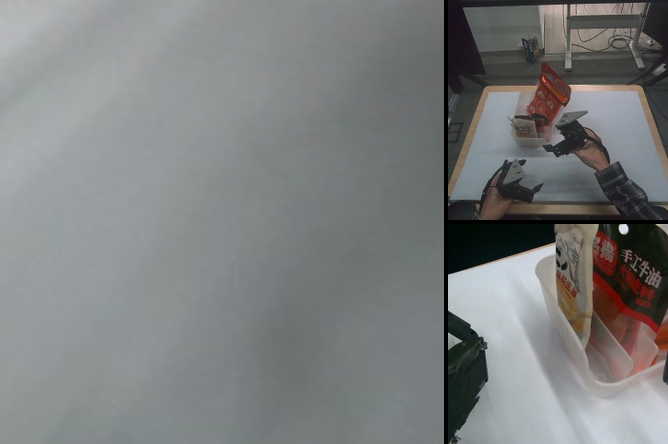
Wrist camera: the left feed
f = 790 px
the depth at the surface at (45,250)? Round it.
17 centimeters
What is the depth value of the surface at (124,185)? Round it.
19 centimeters
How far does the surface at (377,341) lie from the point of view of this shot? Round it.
17 centimeters
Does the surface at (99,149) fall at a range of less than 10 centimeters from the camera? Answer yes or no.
No
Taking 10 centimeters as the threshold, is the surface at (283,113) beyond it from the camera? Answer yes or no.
Yes
